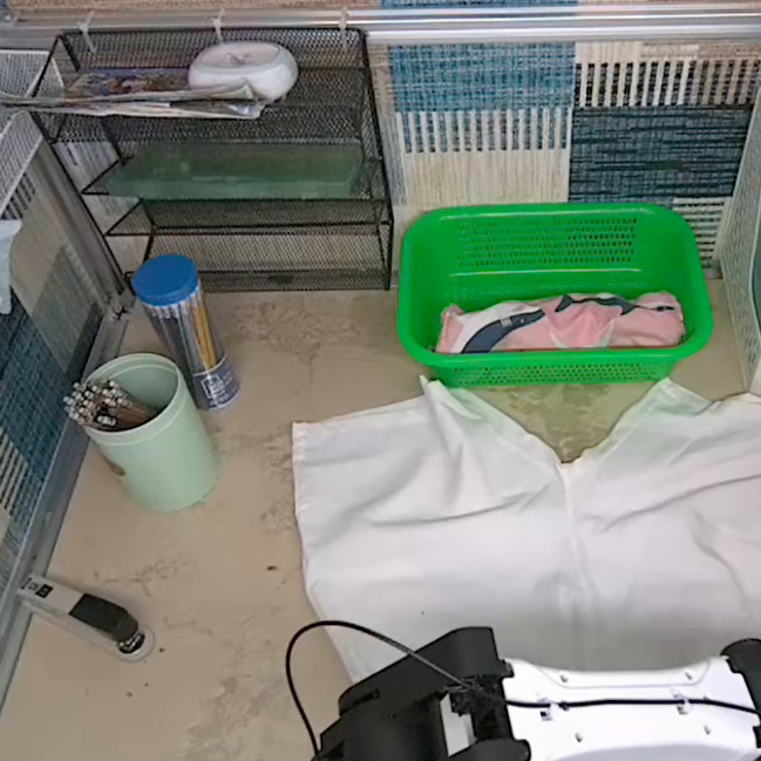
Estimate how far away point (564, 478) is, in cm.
99.5
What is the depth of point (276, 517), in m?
1.002
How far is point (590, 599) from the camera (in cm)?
90.8
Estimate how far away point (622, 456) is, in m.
1.027
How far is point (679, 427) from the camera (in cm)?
105.9
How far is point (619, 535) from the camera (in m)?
0.960
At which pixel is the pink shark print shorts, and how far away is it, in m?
(581, 319), 1.068 m
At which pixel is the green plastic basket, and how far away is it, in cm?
(573, 292), 110.2 cm
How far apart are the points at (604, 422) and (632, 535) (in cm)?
16.4
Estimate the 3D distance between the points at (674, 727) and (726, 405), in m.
0.578
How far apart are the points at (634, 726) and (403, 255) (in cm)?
73.2
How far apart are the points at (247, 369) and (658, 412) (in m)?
0.526
